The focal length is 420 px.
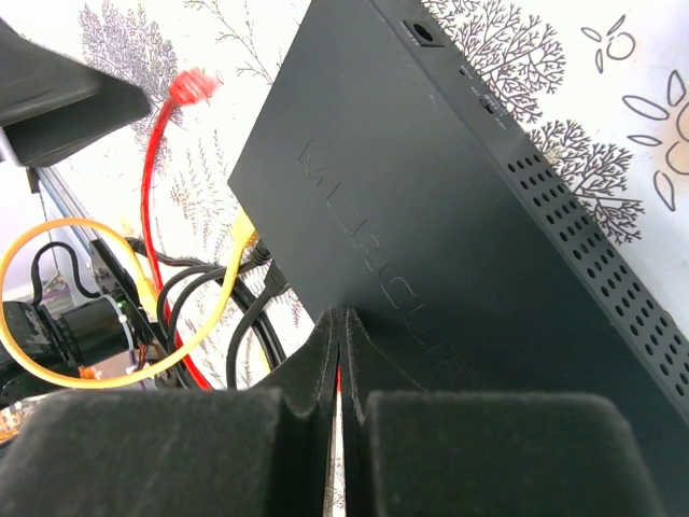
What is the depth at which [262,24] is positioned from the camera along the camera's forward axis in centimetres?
17.2

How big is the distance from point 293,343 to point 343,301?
0.095 metres

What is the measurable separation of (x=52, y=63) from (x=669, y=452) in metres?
0.218

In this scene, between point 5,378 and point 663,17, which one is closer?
point 663,17

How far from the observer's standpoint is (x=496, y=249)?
0.103 meters

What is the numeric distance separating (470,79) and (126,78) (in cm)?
25.5

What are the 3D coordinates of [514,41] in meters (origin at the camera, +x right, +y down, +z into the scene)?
(0.044, -0.058, 0.109)

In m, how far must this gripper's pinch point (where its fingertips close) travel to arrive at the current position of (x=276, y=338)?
0.106

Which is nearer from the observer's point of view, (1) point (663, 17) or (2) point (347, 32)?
(1) point (663, 17)

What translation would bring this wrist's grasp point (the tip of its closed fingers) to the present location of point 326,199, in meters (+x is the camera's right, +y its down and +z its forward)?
(-0.005, -0.040, -0.010)

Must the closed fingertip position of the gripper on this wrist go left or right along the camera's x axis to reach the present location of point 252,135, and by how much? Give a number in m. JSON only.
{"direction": "left", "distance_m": 0.033}

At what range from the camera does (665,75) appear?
0.297ft

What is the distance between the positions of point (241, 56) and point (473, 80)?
0.118 meters

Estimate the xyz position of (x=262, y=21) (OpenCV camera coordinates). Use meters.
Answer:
(-0.034, -0.099, 0.171)

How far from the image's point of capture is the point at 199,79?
0.215 m

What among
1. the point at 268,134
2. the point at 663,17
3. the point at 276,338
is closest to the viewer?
the point at 663,17

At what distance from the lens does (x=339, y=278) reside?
0.148 metres

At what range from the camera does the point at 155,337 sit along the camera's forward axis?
1.294 feet

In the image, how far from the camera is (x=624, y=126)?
9.8 cm

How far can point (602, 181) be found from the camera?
0.105m

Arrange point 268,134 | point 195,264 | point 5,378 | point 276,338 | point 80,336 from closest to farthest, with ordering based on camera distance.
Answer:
1. point 268,134
2. point 276,338
3. point 195,264
4. point 5,378
5. point 80,336

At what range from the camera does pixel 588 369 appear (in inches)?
3.79

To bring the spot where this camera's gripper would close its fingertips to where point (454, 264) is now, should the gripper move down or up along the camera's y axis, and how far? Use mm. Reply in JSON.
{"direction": "up", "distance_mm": 19}

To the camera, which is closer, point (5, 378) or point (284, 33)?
point (284, 33)

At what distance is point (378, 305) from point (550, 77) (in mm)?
80

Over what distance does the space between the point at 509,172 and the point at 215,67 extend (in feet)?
0.538

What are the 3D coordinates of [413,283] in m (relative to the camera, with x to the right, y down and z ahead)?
(0.020, 0.006, 0.125)
